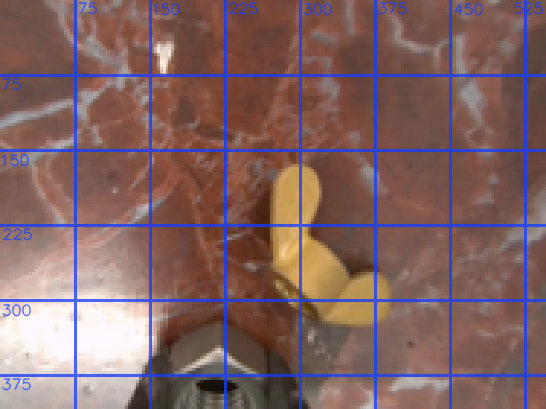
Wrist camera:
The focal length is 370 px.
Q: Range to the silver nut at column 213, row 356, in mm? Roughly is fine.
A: roughly 88 mm
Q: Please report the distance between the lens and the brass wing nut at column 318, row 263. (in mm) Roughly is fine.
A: roughly 80 mm
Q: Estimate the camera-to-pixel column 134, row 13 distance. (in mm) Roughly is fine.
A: roughly 70 mm
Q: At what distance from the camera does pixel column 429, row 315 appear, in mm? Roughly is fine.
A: roughly 102 mm
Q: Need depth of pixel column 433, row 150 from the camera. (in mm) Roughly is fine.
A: roughly 88 mm
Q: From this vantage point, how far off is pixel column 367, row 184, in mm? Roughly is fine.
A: roughly 89 mm
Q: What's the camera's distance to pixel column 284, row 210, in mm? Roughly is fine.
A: roughly 81 mm
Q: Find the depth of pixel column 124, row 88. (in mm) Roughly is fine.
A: roughly 75 mm
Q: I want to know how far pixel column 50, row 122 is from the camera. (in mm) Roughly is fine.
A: roughly 75 mm
